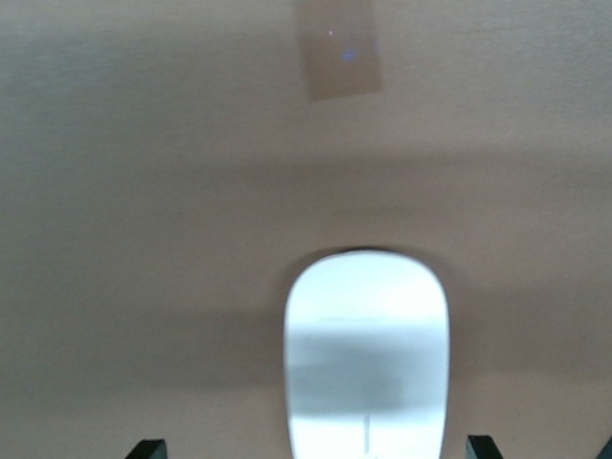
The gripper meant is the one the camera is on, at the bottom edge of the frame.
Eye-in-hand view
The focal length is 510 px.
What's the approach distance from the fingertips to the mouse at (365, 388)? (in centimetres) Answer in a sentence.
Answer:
The gripper's remaining advance to be level with the mouse at (365, 388) is 2.6 cm.
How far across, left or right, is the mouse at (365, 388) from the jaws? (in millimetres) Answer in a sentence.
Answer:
The lateral move that lines the hand up with the mouse at (365, 388) is 16 mm right.
